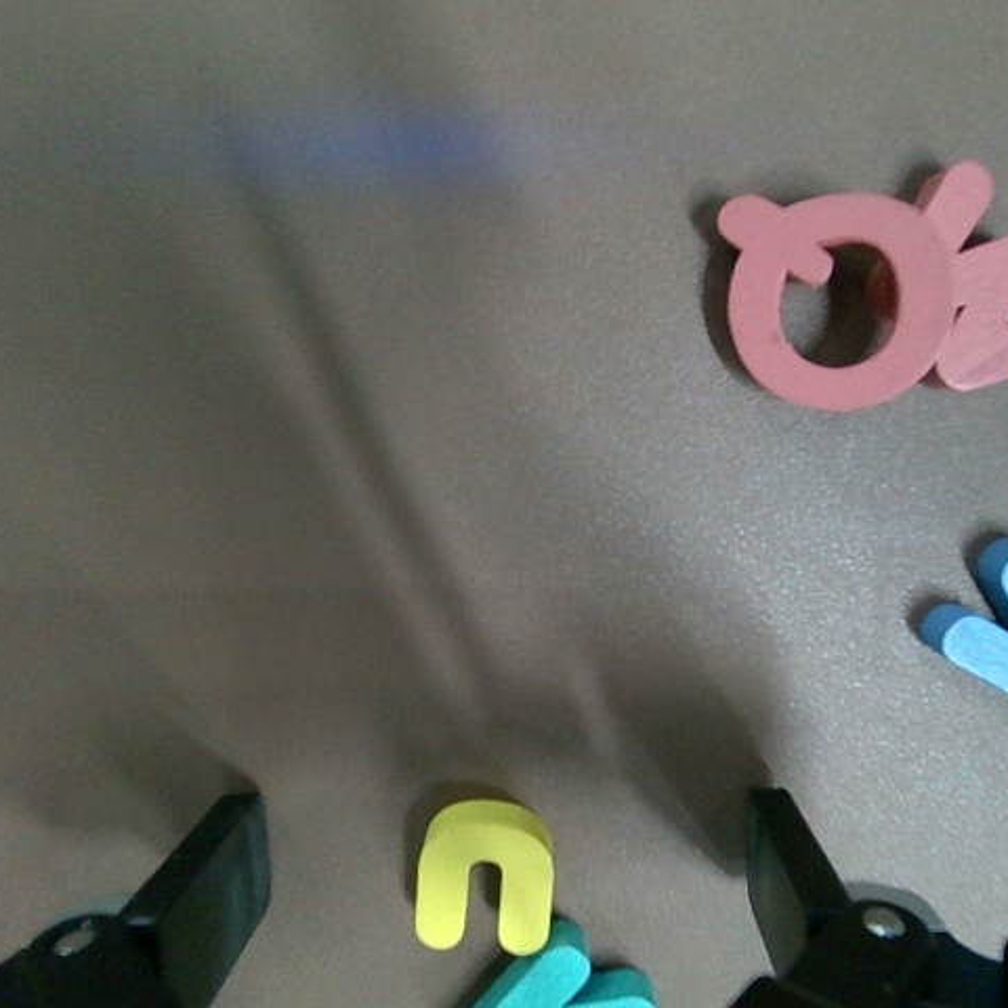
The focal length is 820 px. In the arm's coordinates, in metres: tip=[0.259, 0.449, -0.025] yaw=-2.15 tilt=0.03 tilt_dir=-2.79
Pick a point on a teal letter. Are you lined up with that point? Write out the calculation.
Teal letter: at (563, 977)
Going straight down, the gripper lands at: (509, 803)
Error right in the image: about 0.010 m
Error up in the image: about -0.019 m
Image right, in the arm's axes = (cos(yaw), sin(yaw)) = (cos(-2.15), sin(-2.15)) = (-0.547, -0.837)
Image up, in the arm's axes = (-sin(yaw), cos(yaw)) = (0.837, -0.547)
Move = error right * image right + error up * image up = 0.010 * (-0.547, -0.837) + (-0.019) * (0.837, -0.547) = (-0.021, 0.002) m
Goal = tip + move = (0.259, 0.449) + (-0.021, 0.002) = (0.238, 0.451) m
Distance to move = sqrt((-0.021)^2 + 0.002^2) = 0.021 m
Lined up (within 0.02 m)? 0.021 >= 0.02, so no
